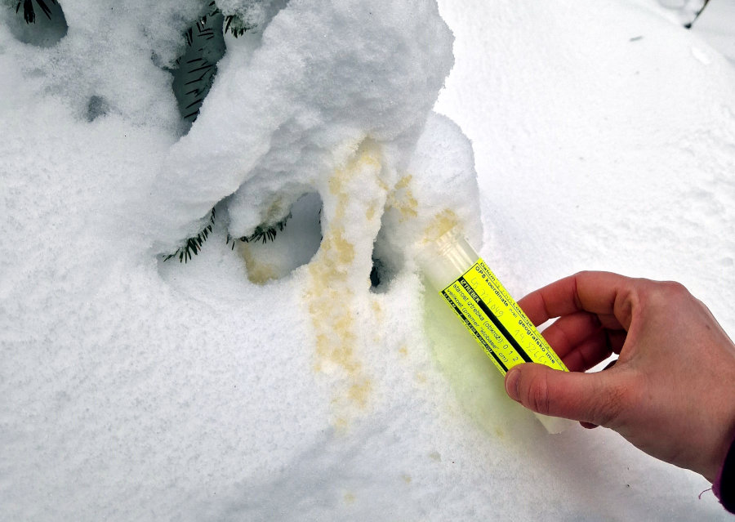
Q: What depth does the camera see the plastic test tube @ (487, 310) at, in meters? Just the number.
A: 0.328
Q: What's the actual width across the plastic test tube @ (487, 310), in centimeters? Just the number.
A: 3.3
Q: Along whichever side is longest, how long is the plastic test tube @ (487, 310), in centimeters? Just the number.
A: 11.0
